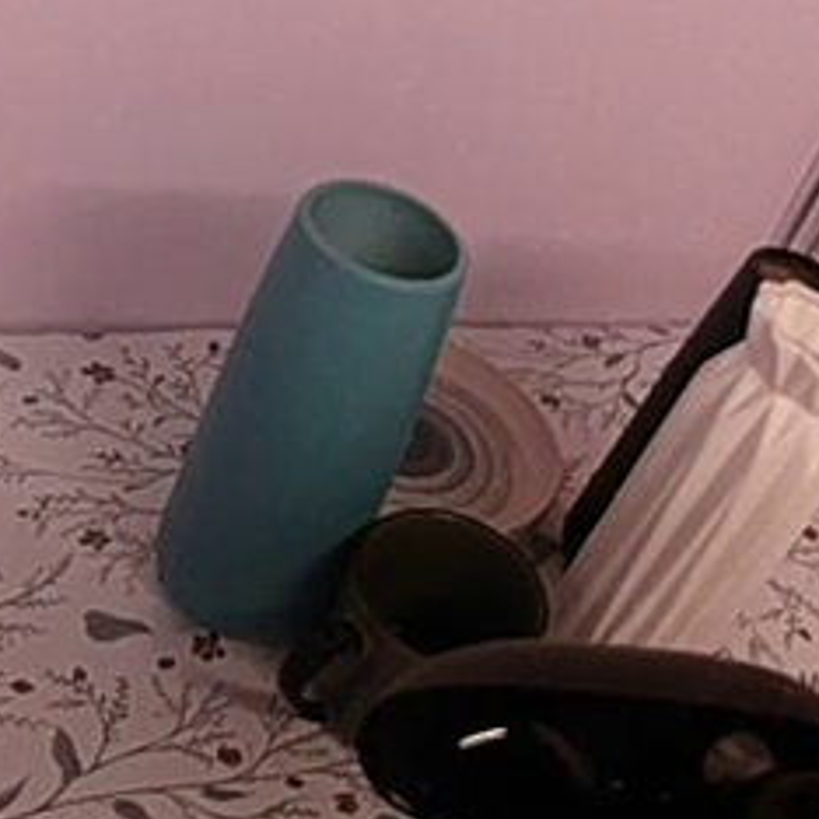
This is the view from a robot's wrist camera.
(1) Starting from the dark mug, which way in the image do you go to reach the tall teal cup: up or down?
(A) up
(B) down
Solution: A
(2) Does the width of the tall teal cup fall short of 5.4 inches?
(A) Yes
(B) No
Solution: A
